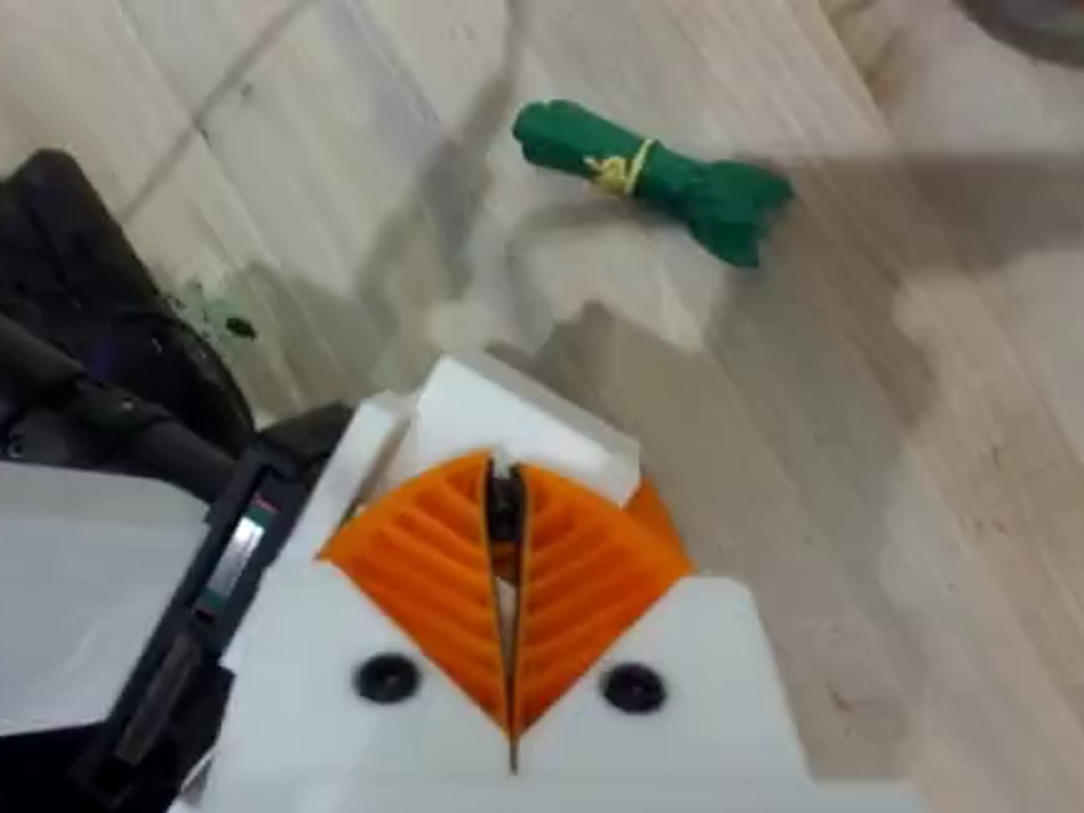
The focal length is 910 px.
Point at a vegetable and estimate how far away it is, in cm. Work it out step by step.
Position in the image: (652, 175)
Endpoints: (531, 104), (770, 226)
Span in the image = √((770 − 531)² + (226 − 104)²) = 268 px
Actual span ≈ 9.7 cm
Depth = focal length × actual span / span in the image = 910 × 9.7 / 268 = 32.9 cm
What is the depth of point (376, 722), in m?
0.11
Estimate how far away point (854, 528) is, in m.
0.36
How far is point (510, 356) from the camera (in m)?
0.38
